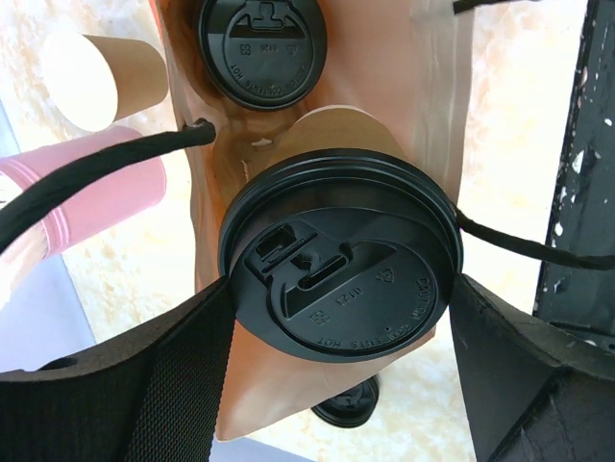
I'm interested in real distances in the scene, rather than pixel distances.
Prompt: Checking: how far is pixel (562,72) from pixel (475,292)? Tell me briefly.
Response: distance from pixel (562,72) to pixel (475,292) is roughly 27.0 centimetres

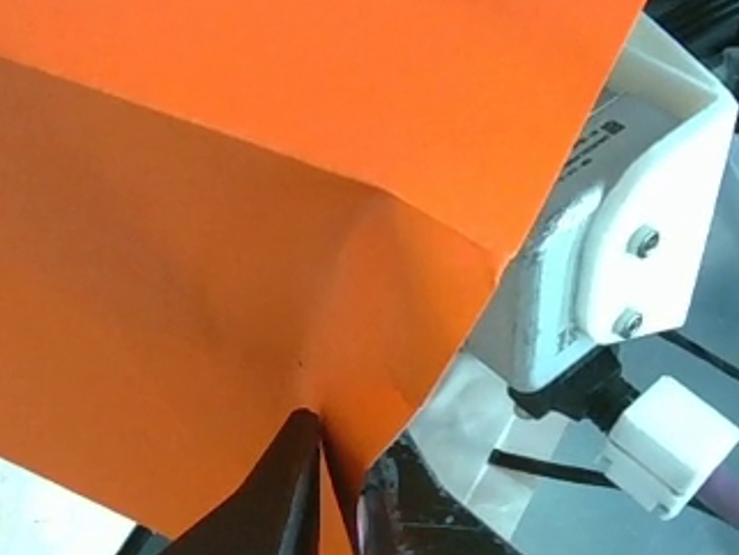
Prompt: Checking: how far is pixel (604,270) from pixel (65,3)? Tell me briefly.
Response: distance from pixel (604,270) to pixel (65,3) is roughly 9.0 centimetres

